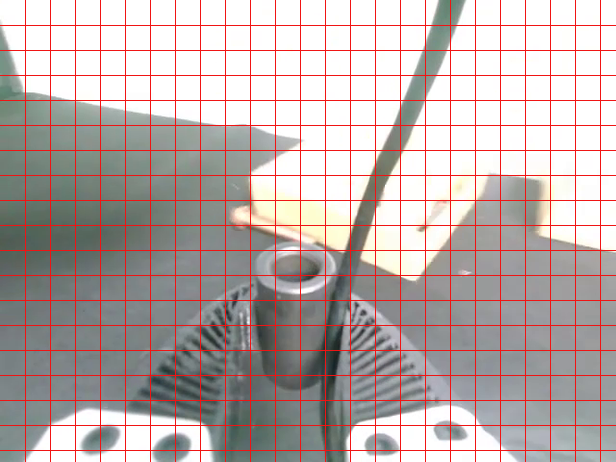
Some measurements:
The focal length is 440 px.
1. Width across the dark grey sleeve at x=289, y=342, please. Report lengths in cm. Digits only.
1.9
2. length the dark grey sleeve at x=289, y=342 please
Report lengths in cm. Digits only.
4.1
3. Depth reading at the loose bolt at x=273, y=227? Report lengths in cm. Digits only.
35.8
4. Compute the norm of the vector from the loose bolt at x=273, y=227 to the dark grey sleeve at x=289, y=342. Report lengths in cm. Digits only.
24.9
